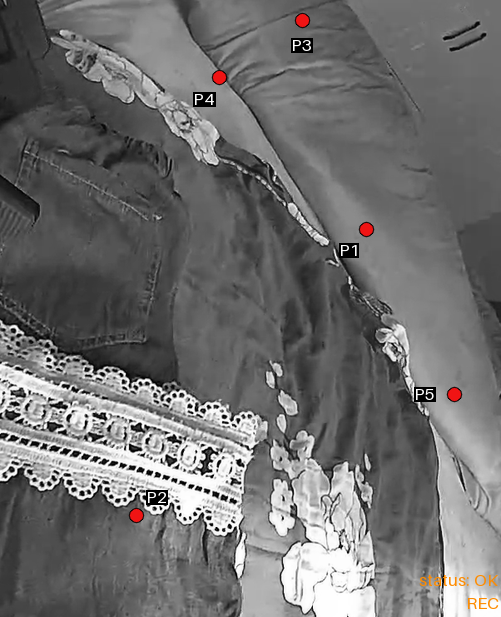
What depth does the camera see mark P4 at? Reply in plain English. The camera depth at mark P4 is 73.5 centimeters.
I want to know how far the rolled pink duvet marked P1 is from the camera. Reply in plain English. The depth of the rolled pink duvet marked P1 is 77.5 centimeters.
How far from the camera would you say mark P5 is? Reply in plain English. In camera coordinates, mark P5 has a depth of 86.7 centimeters.
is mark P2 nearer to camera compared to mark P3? yes
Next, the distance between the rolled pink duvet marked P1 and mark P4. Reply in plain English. The estimated distance from mark P4 to the rolled pink duvet marked P1 is 31.9 centimeters.
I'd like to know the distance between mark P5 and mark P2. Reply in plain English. The direct distance between mark P5 and mark P2 works out to 77.6 centimeters.
